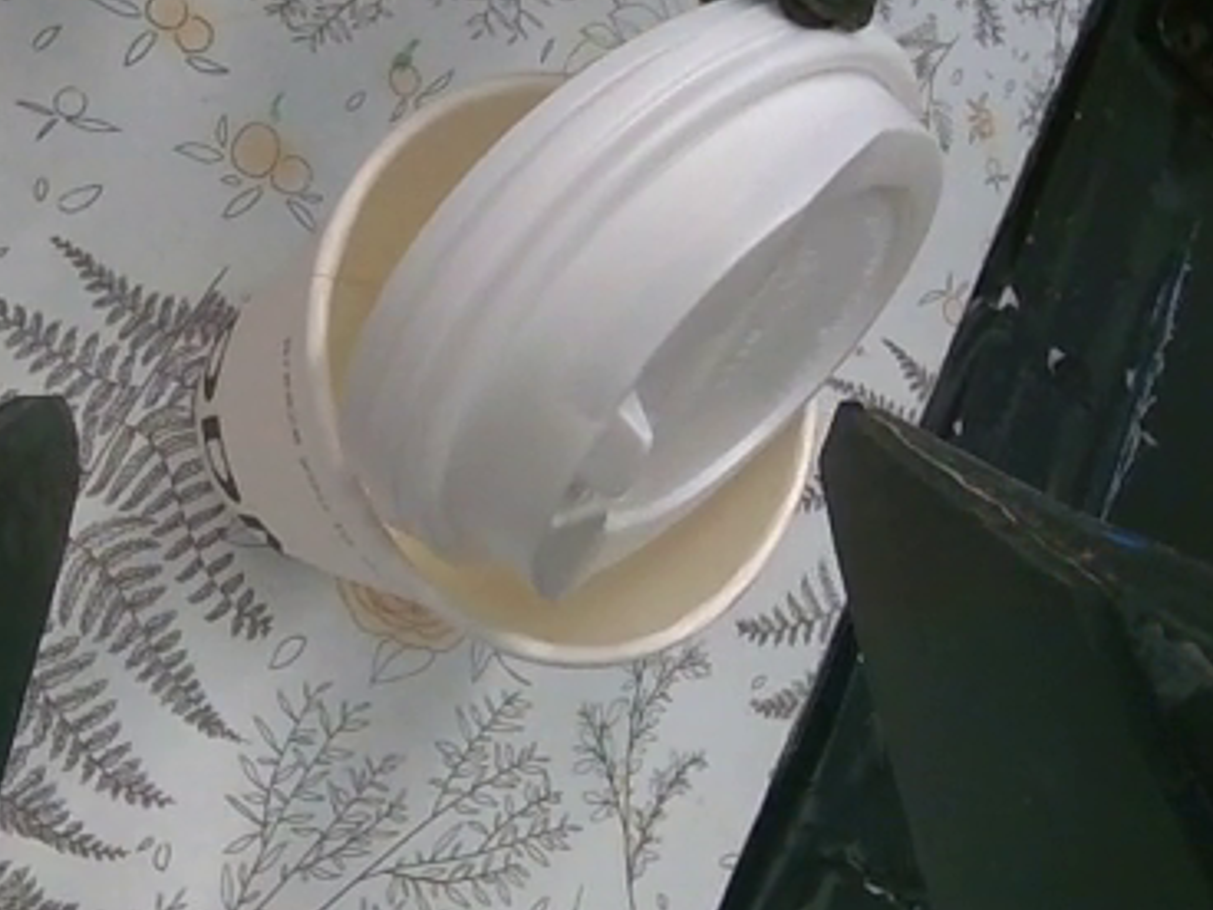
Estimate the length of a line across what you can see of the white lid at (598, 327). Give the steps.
Physical size ≈ 8.0 cm
Endpoints: (400, 526), (885, 41)
Size in the image = √((885 − 400)² + (526 − 41)²) = 686 px
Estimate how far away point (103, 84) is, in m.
0.280
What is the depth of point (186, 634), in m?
0.267
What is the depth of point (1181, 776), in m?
0.077
